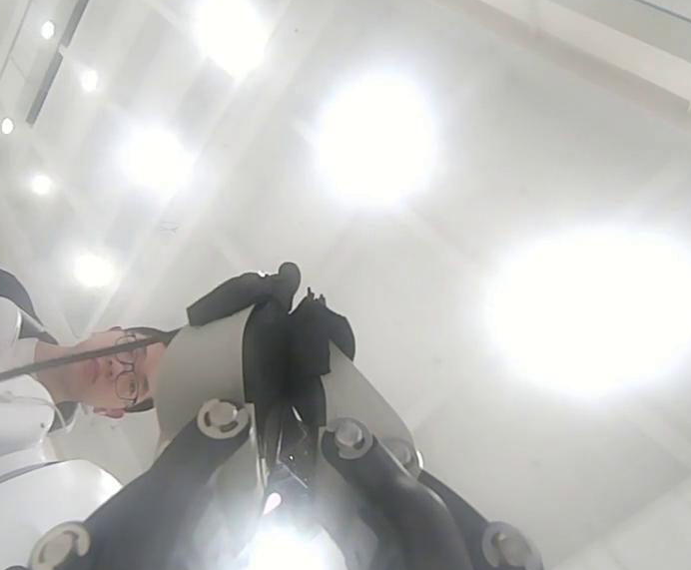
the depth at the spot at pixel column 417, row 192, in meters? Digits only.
3.141
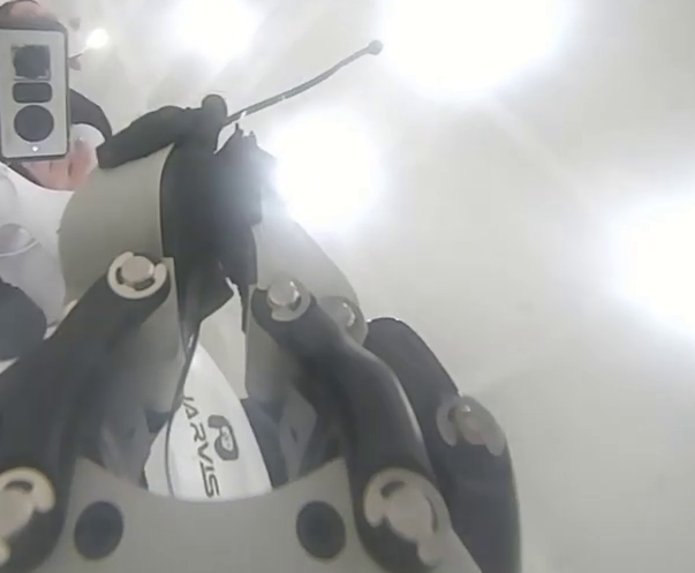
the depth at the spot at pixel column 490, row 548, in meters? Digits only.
0.083
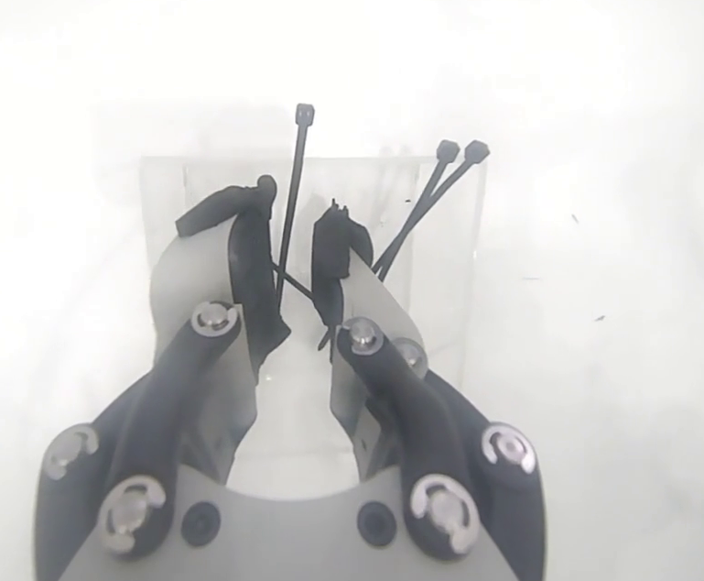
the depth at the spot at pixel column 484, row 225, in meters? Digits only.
0.167
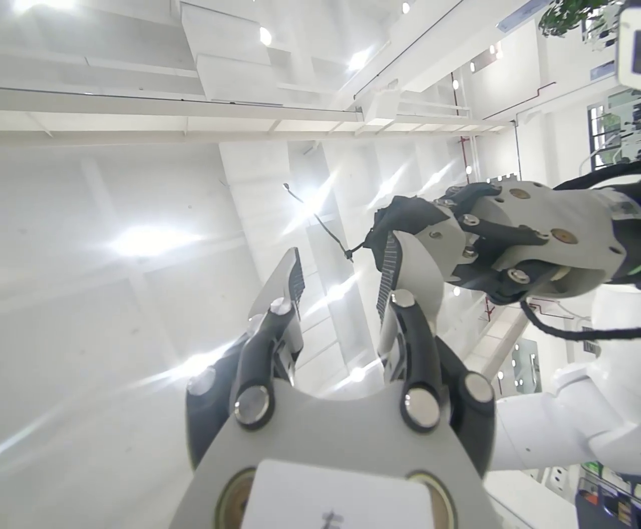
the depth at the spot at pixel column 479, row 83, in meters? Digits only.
6.250
